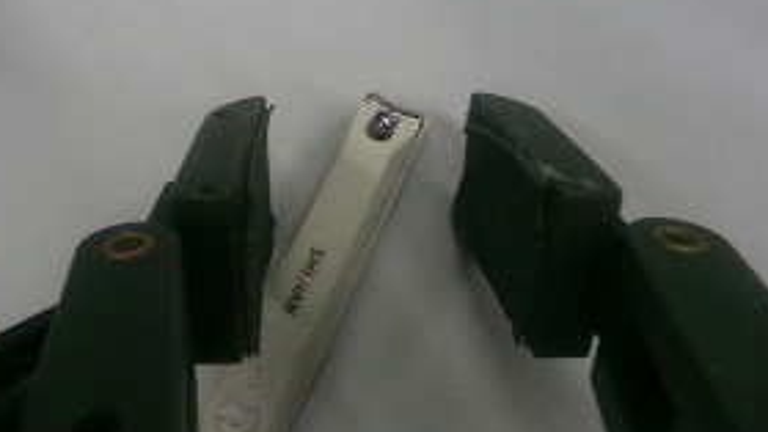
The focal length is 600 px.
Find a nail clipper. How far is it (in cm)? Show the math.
Position in the image: (334, 284)
Opposite edges: (267, 279), (341, 315)
Apparent size = sqrt((341 - 267)^2 + (315 - 279)^2) = 82 px
True size ≈ 1.3 cm
Depth = focal length * true size / apparent size = 600 * 1.3 / 82 = 9.5 cm
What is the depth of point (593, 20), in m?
0.112
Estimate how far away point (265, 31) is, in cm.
11.8
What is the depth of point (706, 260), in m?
0.062
